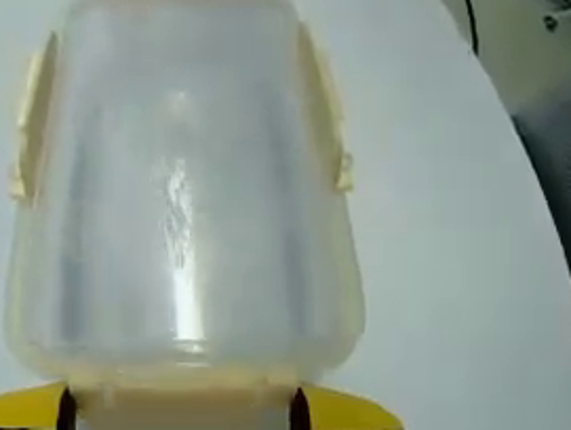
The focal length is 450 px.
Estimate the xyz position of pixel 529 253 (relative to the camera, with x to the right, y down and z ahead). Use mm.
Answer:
(148, 25, 238)

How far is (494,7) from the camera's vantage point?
1813mm

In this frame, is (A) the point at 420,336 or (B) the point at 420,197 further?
(B) the point at 420,197

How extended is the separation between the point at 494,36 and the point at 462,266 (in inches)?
73.83

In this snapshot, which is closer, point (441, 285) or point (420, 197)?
point (441, 285)

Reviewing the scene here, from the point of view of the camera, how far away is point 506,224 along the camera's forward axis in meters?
0.243

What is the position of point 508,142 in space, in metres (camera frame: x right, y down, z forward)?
(0.154, -0.045, 0.273)

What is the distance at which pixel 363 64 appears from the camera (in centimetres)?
27.9

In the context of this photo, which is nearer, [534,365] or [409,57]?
[534,365]

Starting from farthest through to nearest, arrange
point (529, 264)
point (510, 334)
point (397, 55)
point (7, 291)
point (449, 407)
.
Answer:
point (397, 55)
point (529, 264)
point (510, 334)
point (449, 407)
point (7, 291)

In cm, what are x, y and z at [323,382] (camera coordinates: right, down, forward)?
(1.9, 7.3, 18.7)

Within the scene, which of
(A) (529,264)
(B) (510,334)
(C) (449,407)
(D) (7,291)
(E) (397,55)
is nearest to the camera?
(D) (7,291)

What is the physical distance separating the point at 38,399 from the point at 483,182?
25.2 cm

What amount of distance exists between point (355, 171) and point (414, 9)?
0.174 meters

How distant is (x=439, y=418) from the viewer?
189 mm

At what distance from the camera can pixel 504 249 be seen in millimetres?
236

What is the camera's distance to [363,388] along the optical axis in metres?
0.190

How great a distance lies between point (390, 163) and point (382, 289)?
7.3cm

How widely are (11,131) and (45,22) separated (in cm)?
9.8

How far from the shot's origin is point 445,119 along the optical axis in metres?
0.270

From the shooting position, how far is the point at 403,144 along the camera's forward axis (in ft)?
0.833

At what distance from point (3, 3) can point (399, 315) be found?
1.124 feet

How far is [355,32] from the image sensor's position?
0.292 meters
